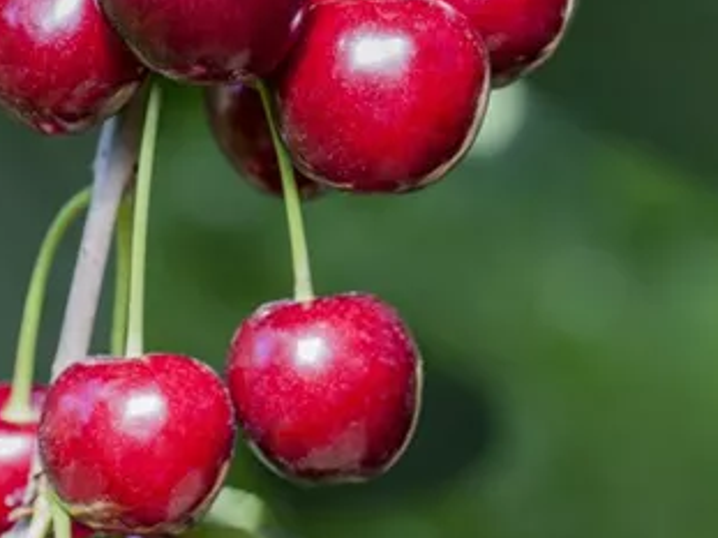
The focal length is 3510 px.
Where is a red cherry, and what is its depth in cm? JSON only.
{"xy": [382, 93], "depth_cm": 38.5}
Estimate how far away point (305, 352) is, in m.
0.400
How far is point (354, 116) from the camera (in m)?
0.387
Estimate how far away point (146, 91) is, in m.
0.410
